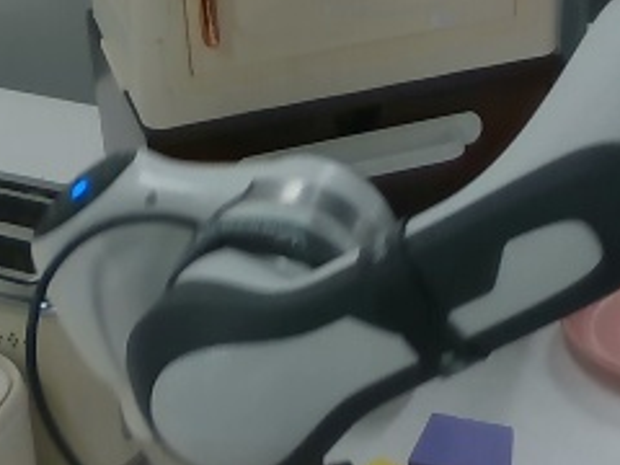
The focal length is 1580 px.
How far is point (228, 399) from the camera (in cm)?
66.6
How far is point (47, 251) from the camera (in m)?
0.773
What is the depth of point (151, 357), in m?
0.684
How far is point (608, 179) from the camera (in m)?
0.599
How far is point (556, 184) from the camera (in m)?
0.603
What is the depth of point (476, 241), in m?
0.619
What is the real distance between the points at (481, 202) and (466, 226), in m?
0.012
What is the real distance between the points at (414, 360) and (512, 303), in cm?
4.9
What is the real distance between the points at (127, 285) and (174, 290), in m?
0.072
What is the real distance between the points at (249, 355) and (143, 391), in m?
0.058
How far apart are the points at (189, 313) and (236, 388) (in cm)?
3.8
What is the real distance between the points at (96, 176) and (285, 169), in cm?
9.4
